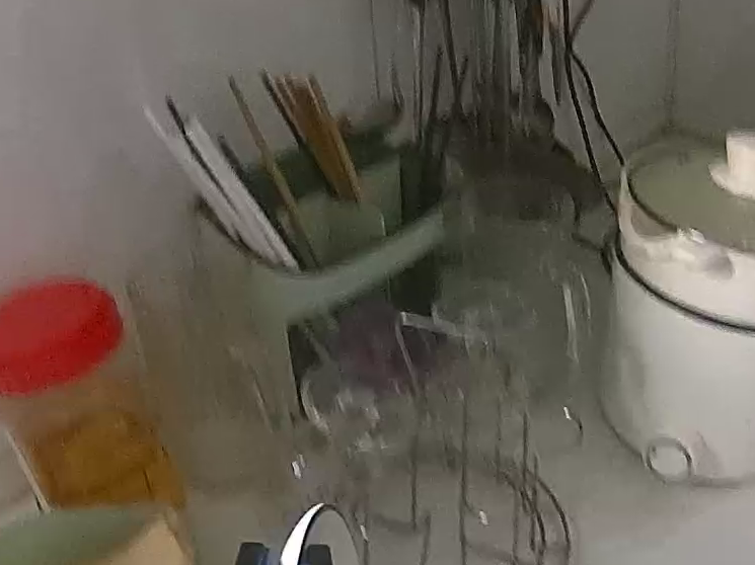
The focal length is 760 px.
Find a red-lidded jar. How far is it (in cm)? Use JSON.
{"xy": [53, 365], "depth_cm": 40.9}
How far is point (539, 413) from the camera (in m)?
0.562
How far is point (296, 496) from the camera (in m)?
0.524
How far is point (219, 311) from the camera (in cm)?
50.6
